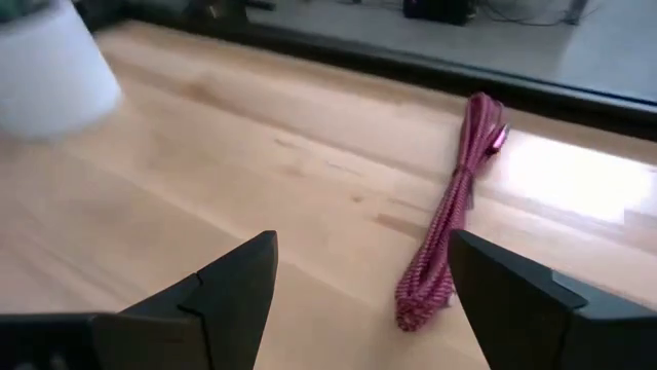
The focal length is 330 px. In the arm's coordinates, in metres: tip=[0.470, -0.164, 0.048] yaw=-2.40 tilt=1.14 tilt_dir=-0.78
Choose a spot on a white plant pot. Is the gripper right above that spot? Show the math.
White plant pot: pixel (60, 91)
Where the gripper would land: (369, 312)
Error right in the image ≈ -0.210 m
Error up in the image ≈ 0.146 m
Image right, in the arm's axes = (cos(yaw), sin(yaw)) = (cos(-2.40), sin(-2.40)) = (-0.737, -0.675)
Image up, in the arm's axes = (-sin(yaw), cos(yaw)) = (0.675, -0.737)
Move = error right * image right + error up * image up = -0.210 * (-0.737, -0.675) + 0.146 * (0.675, -0.737) = (0.253, 0.034) m
Target = tip + move = (0.470, -0.164) + (0.253, 0.034) = (0.723, -0.130) m
Distance to move = sqrt(0.253^2 + 0.034^2) = 0.255 m
Lined up (within 0.02 m)? 0.255 >= 0.02, so no
